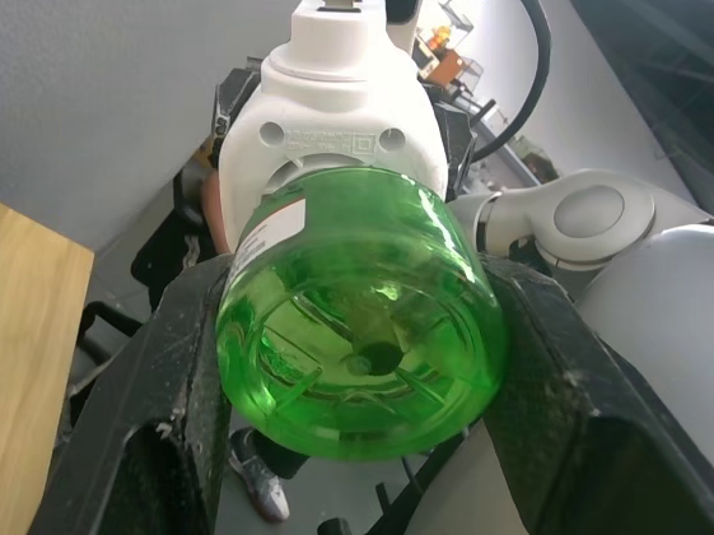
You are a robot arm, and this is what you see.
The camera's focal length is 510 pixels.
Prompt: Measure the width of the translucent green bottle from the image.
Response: Just about 40 mm.

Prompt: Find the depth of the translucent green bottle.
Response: Its depth is about 76 mm.

